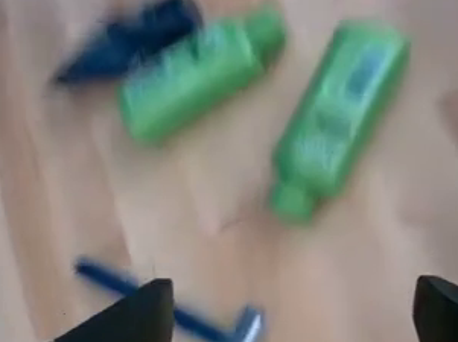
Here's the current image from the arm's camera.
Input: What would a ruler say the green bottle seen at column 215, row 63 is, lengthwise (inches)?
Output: 3.9
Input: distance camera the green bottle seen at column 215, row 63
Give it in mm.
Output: 251
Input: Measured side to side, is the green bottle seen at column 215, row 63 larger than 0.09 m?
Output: no
